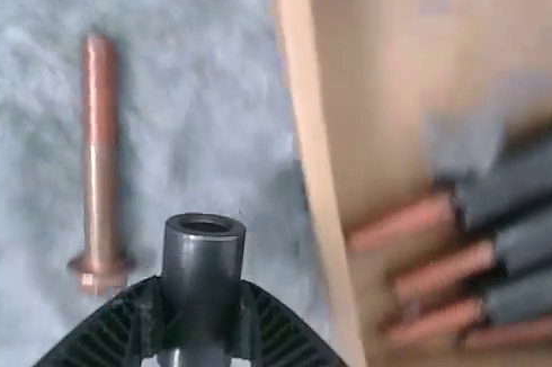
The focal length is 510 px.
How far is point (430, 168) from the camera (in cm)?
15.1
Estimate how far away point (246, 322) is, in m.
0.12
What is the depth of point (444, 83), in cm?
14.3
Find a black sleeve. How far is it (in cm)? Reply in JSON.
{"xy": [204, 253], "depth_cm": 10.9}
